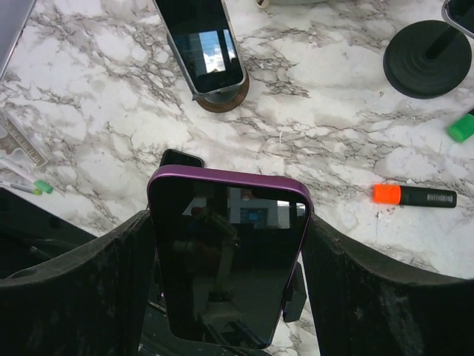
[request] To keep a tool well away from the green marker at (461, 130), on which side of the black phone at (198, 26) should it wait, left or right in the image?
[reply] left
[request] Would the lens need a shorter focus distance for the purple phone at (229, 228) than for the black phone at (198, 26)?
[reply] yes
[request] If I drag the purple phone at (229, 228) straight away from the green marker at (461, 130), which way does it move in the image, left or right?
[reply] left
[request] If the gripper ignored the item closer to the image's top edge, which of the black phone at (198, 26) or the green marker at (461, 130) would it pick?
[reply] the green marker
